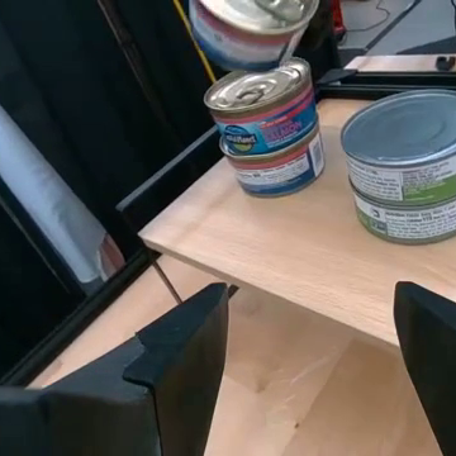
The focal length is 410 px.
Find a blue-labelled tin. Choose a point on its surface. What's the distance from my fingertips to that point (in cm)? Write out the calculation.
Where the fingertips would meet: pixel (305, 305), depth ≈ 11.0 cm
Blue-labelled tin: pixel (260, 103), depth ≈ 30.1 cm
Forward = object depth - fingertip depth = 30.1 - 11.0 = 19.1 cm
Right of the fingertips ≈ -1.6 cm
Down from the fingertips ≈ -11.5 cm
Total distance = √(forward² + right² + down²) = √(19.1² + (-1.6)² + (-11.5)²) = 22.4 cm
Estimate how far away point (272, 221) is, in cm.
33.7
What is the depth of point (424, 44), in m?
2.957
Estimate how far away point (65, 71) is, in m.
1.387
